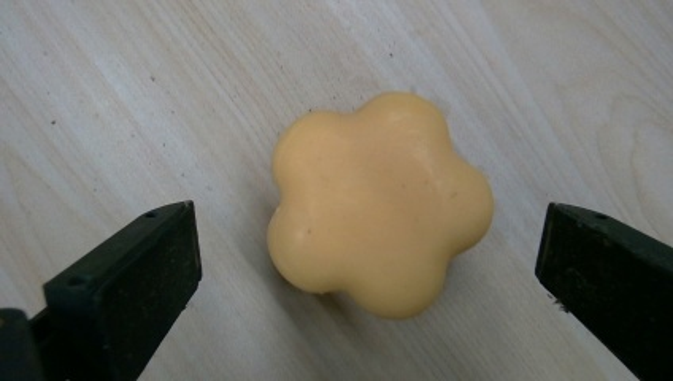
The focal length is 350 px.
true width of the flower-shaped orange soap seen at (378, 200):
5.9 cm
